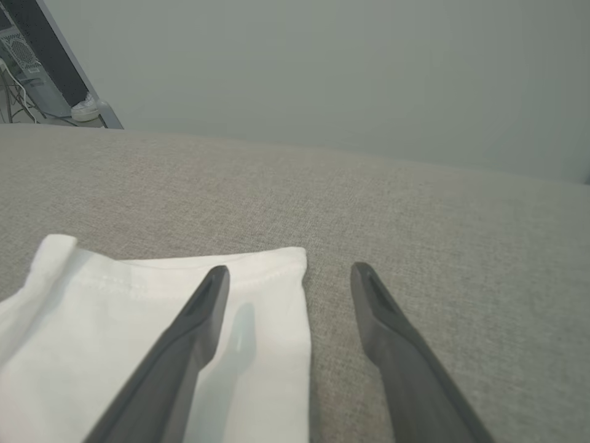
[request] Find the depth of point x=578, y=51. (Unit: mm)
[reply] 291 mm
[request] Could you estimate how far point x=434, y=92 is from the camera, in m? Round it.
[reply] 0.37 m
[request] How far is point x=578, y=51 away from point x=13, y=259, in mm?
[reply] 511 mm
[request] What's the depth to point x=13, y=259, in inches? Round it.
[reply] 7 in
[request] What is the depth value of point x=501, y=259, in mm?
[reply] 156 mm
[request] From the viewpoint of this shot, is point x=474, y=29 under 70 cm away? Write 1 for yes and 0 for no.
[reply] 1
